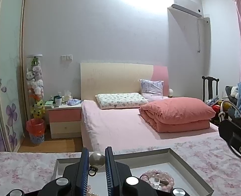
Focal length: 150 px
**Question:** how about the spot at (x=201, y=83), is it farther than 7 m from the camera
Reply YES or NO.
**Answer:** NO

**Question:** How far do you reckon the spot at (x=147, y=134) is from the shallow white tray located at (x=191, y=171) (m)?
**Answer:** About 0.98 m

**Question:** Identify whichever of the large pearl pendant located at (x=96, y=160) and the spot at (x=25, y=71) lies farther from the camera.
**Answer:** The spot at (x=25, y=71)

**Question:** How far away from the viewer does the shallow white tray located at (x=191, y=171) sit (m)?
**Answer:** About 0.32 m

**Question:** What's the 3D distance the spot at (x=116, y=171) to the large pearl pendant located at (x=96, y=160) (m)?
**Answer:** About 0.04 m

